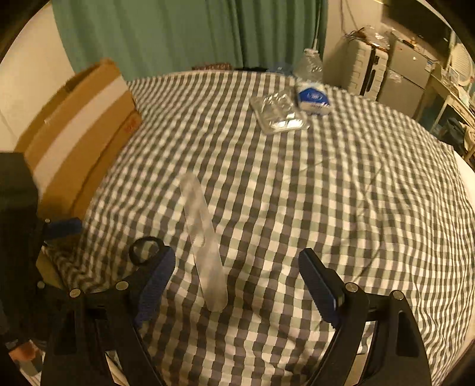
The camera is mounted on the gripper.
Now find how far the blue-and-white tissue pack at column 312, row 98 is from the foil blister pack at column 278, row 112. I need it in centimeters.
6.5cm.
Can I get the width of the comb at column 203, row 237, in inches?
1.1in.
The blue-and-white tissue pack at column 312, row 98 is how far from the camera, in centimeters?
23.5cm.
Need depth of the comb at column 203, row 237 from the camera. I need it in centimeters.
18.0cm.
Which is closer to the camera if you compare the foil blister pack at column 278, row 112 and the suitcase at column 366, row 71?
The foil blister pack.
